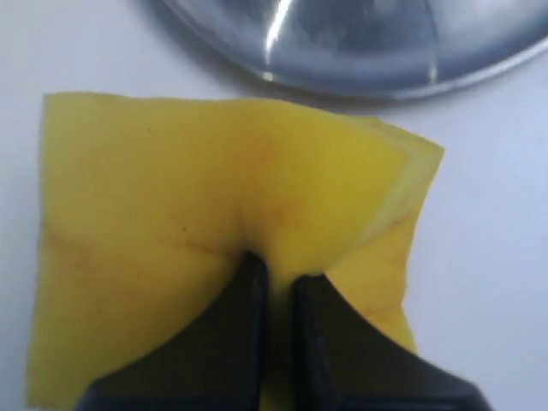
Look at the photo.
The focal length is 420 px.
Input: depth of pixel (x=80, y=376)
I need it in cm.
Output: 13.6 cm.
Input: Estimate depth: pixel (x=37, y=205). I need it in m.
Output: 0.220 m.
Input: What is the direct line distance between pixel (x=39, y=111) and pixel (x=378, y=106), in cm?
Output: 17.4 cm.
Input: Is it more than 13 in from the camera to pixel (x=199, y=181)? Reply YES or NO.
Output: NO.
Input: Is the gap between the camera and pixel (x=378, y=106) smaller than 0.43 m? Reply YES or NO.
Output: YES.
